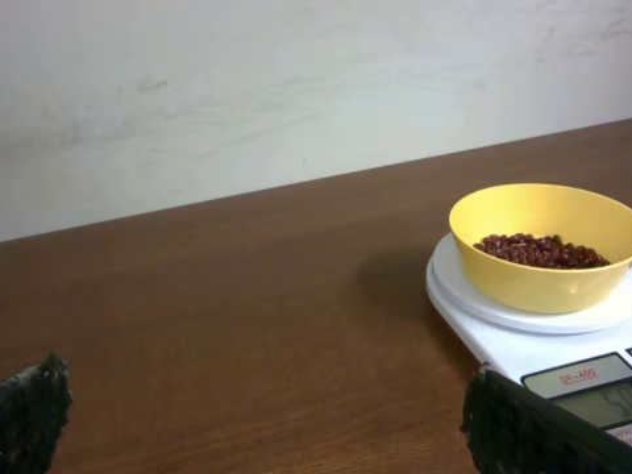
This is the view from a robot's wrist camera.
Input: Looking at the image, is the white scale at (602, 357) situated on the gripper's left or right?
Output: right
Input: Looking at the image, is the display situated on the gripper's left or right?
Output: right
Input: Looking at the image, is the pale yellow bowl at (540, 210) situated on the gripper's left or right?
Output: right
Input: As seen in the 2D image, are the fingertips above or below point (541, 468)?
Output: above
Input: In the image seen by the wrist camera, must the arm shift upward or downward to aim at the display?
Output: down
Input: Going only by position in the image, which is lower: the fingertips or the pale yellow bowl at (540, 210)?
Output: the fingertips
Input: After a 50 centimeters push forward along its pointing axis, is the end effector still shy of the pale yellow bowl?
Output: no
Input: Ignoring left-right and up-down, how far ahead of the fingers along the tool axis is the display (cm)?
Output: 10.7
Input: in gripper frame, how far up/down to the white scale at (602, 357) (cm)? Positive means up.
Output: -11.5
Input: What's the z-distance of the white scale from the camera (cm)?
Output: 27.0
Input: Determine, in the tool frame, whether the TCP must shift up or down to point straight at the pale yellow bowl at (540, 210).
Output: down
